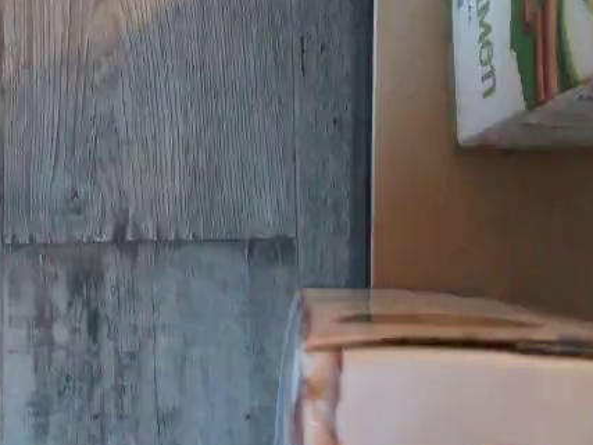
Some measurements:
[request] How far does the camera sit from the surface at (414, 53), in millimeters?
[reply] 312 millimeters
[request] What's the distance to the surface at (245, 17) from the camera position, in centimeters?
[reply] 39.2 centimeters
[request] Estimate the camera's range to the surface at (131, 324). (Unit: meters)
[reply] 0.381 meters
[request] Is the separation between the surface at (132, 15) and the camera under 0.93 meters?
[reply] Yes
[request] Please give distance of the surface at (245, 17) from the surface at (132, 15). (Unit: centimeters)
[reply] 5.2 centimeters
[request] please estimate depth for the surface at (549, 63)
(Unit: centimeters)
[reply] 21.5 centimeters
